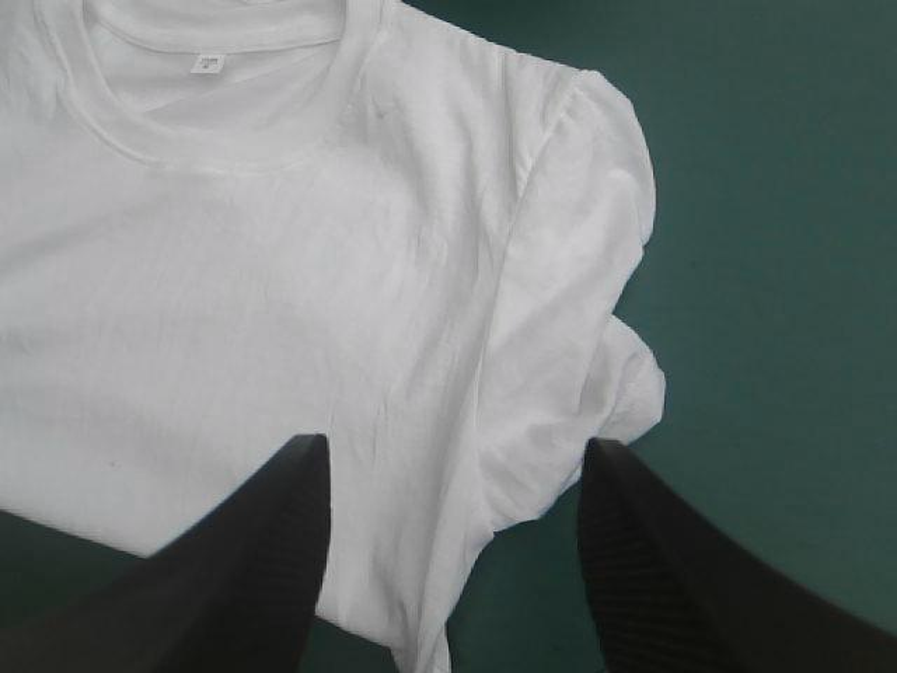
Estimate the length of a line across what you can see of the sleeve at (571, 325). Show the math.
Actual size ≈ 17.8 cm
Endpoints: (571, 84), (571, 484)
Size in the image = 484 - 84 = 400 px
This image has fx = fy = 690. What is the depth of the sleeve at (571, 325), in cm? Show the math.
Depth = focal length · actual size / size in the image = 690 · 17.8 / 400 = 30.7 cm
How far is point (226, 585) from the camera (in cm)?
7.4
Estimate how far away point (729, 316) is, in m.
0.311
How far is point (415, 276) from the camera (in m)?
0.334
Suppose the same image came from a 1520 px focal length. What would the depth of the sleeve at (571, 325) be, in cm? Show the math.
Depth = focal length · actual size / size in the image = 1520 · 17.8 / 400 = 67.6 cm
